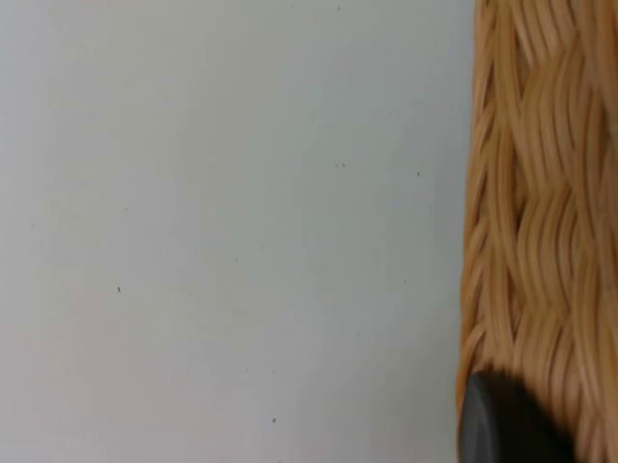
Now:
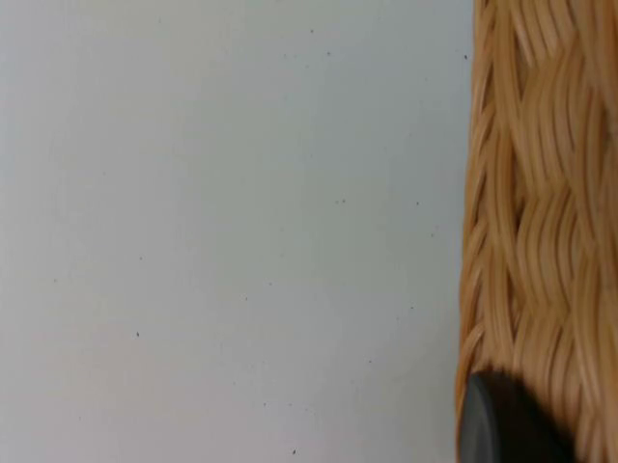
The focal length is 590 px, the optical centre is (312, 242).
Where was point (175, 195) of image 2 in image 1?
[158, 159]
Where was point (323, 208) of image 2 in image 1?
[314, 185]
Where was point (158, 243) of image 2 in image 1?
[137, 209]
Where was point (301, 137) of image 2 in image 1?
[296, 107]
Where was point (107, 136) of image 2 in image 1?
[88, 89]
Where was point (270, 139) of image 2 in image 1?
[263, 107]
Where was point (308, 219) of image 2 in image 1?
[297, 195]
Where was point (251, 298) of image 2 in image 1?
[232, 274]
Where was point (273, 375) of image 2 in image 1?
[250, 355]
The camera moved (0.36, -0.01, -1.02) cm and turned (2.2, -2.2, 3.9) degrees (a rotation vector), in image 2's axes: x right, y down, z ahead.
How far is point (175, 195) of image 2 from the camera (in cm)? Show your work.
Same point in image 1: (158, 159)
Lens distortion: small
Corrected for the turn = (158, 159) rotated by (-2.2, 2.2, -3.9) degrees = (178, 192)
Parallax in x = 178 - 175 = 3 px, too small to triangulate
Depth by eye ≈ 20.4 cm
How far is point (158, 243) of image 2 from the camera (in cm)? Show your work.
Same point in image 1: (137, 209)
Lens distortion: small
Corrected for the turn = (137, 209) rotated by (-2.2, 2.2, -3.9) degrees = (160, 243)
Parallax in x = 160 - 158 = 2 px, too small to triangulate
Depth by eye ≈ 20.1 cm
